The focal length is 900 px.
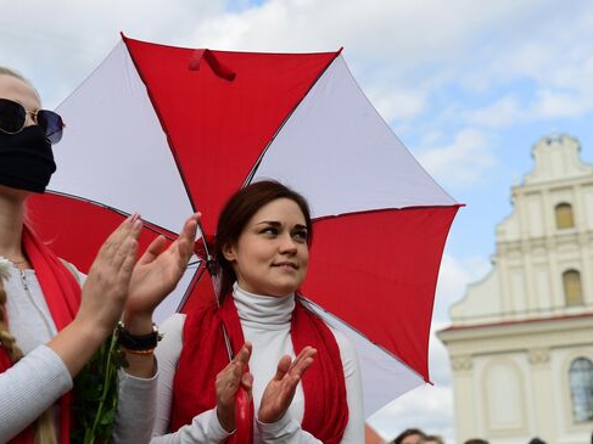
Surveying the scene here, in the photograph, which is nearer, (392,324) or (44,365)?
(44,365)

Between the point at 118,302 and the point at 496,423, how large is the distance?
104ft

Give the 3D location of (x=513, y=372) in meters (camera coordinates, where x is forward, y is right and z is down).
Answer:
(31.86, 7.68, 5.35)

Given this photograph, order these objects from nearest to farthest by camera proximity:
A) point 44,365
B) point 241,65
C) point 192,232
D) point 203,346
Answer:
point 44,365, point 192,232, point 203,346, point 241,65

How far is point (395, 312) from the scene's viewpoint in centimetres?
359

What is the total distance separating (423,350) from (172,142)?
4.34ft

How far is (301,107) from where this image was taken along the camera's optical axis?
3.52 metres

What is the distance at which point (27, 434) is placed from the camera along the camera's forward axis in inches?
67.7

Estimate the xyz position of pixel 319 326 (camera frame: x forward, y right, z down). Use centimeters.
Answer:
(285, 7, 33)

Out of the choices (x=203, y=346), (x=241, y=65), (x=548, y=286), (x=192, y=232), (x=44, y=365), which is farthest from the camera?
(x=548, y=286)

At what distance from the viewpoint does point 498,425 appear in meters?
31.7

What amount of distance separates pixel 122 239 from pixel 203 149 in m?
1.64

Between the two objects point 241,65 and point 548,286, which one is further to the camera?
point 548,286

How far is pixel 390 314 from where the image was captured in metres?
3.59

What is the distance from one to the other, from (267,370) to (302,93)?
1.29 meters

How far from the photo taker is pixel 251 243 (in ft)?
9.09

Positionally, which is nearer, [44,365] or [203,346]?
[44,365]

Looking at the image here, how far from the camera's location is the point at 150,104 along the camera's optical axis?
133 inches

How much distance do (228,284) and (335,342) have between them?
402 millimetres

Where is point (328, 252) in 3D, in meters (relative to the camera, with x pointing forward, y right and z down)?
(3.60, 0.13, 0.12)

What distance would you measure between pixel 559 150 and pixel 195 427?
112 feet

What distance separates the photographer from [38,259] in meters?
2.01

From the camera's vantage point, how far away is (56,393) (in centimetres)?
165
